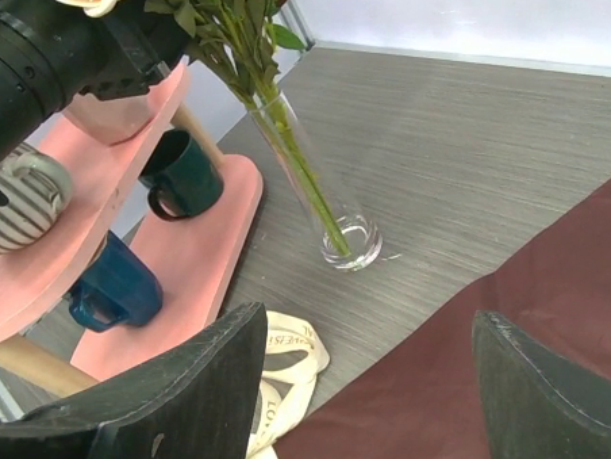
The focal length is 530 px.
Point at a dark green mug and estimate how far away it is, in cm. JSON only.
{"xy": [183, 183], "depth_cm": 65.1}
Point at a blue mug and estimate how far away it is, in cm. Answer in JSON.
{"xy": [118, 291], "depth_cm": 54.8}
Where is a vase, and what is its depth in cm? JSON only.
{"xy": [349, 238], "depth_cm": 57.5}
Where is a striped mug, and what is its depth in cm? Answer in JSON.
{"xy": [37, 183], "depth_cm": 43.8}
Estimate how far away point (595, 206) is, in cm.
51.9
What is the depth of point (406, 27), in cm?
81.8
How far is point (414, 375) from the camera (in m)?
0.475
